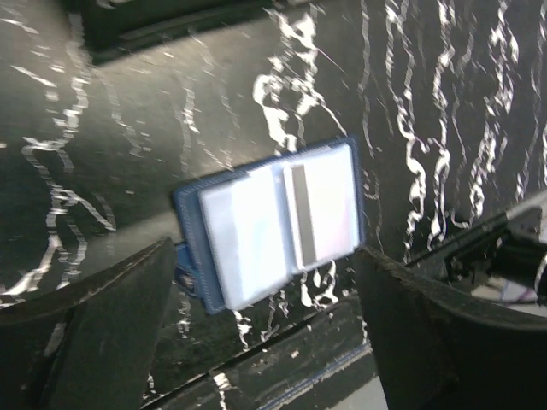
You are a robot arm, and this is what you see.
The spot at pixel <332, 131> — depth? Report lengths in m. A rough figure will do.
0.28 metres
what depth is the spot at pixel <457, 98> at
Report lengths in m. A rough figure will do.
0.34 metres
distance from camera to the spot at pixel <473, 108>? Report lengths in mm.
355 millimetres
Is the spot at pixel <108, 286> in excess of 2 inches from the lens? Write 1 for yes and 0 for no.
1
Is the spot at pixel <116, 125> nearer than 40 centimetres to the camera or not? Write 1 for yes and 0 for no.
1
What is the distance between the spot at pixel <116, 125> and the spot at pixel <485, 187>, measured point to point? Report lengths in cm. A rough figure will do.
41 centimetres
